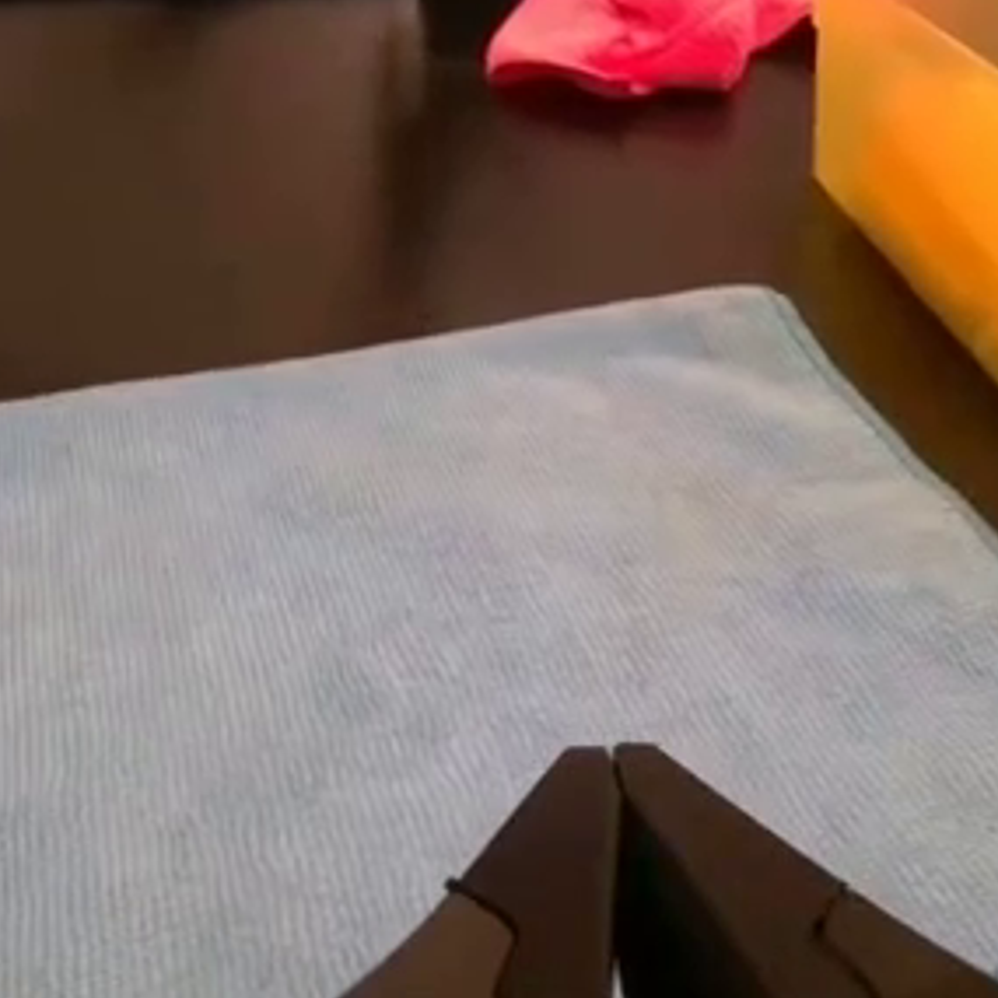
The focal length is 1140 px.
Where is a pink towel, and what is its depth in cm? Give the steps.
Pixel: (635, 29)
Edges: (502, 29), (789, 29)
Apparent span = 789 - 502 = 287 px
Actual span ≈ 11.8 cm
Distance = focal length × actual span / apparent span = 1140 × 11.8 / 287 = 46.9 cm
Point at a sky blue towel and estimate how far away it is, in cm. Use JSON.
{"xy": [19, 712], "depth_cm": 20.7}
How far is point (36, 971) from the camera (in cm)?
16.9
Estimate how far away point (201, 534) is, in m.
0.243
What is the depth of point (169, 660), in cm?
21.6
